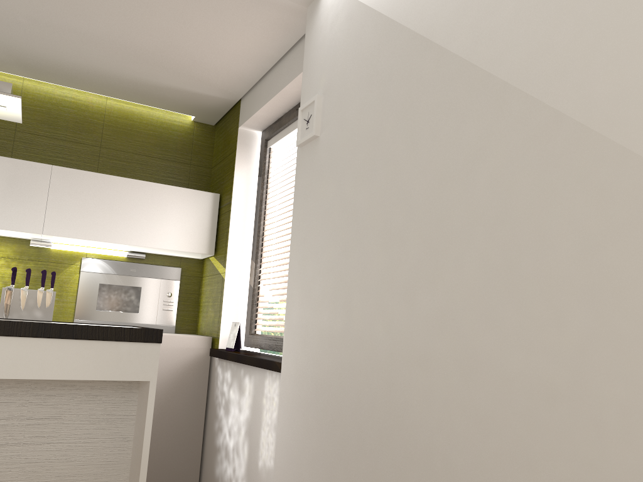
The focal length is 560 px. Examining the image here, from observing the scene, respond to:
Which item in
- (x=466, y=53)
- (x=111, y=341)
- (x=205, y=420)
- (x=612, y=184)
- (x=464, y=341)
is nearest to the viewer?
(x=612, y=184)

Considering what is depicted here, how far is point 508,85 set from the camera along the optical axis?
1382mm

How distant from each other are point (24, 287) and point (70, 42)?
4.87ft

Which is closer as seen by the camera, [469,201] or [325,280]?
[469,201]

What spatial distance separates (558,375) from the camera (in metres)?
1.14

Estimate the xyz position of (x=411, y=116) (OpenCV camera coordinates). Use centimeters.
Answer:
(28, -39, 174)

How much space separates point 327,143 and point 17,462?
5.50 ft

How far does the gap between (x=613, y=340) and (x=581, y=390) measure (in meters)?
0.12

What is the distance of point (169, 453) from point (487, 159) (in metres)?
2.83

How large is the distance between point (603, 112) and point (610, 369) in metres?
0.51

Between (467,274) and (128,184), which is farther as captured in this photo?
(128,184)

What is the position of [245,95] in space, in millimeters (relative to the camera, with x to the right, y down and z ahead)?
(-508, -968, 3709)

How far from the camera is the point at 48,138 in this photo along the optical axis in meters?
3.71

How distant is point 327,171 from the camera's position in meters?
2.21

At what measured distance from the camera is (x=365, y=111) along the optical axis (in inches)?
79.0

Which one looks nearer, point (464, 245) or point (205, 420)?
point (464, 245)

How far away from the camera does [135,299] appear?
3.84m

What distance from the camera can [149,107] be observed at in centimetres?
405

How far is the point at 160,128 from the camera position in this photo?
4064mm

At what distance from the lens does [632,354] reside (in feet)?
3.32

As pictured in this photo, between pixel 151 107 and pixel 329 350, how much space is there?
2768 millimetres

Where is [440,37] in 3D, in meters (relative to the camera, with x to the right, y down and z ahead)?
(0.35, -0.61, 1.66)

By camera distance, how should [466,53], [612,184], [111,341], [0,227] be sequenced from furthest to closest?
[0,227] → [111,341] → [466,53] → [612,184]
